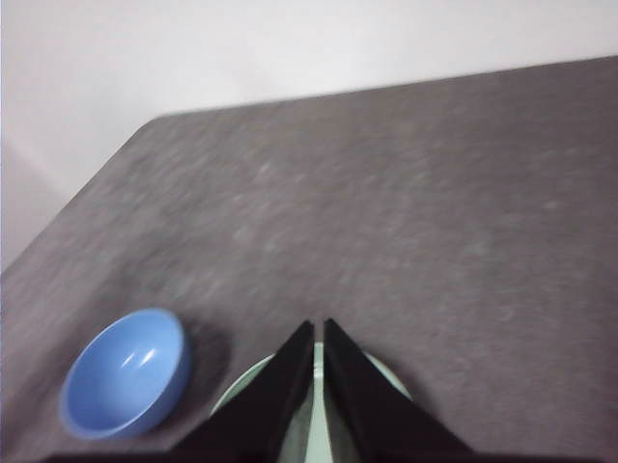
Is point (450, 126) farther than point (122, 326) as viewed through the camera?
Yes

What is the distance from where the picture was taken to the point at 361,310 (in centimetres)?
44.9

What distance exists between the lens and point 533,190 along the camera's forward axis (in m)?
0.478

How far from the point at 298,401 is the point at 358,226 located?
452 mm

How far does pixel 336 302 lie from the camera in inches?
18.41

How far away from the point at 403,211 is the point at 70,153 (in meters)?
1.170

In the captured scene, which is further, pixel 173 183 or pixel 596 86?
pixel 173 183

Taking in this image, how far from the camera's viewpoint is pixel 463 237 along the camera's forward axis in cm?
46.7

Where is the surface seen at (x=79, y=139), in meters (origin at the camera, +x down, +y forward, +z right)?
(-0.256, 1.230, -0.666)

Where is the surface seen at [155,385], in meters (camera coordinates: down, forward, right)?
(0.168, 0.473, -0.174)

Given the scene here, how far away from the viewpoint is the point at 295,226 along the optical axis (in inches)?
22.78

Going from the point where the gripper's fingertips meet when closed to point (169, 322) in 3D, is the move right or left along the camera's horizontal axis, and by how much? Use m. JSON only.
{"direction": "left", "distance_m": 0.161}

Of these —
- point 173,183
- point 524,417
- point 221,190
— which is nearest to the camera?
point 524,417

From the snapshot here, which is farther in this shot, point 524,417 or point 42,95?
point 42,95

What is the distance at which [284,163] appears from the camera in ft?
2.281

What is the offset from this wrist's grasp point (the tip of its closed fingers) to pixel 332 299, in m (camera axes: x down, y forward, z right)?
(0.046, 0.349, 0.016)

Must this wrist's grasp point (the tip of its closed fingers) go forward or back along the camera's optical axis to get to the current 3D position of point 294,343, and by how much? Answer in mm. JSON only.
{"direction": "back", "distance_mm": 18}

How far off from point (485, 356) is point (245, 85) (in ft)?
2.245

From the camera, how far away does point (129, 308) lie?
22.99 inches

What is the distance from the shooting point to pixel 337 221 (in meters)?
0.556

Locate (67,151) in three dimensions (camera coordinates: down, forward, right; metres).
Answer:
(-0.235, 1.314, -0.749)

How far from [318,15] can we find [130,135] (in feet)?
2.060

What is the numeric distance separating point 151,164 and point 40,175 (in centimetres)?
91.9

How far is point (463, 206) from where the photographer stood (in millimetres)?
497

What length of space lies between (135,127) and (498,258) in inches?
36.40

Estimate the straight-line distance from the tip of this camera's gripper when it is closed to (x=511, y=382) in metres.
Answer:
0.291

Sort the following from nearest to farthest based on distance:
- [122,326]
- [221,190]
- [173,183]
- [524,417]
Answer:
[524,417]
[122,326]
[221,190]
[173,183]
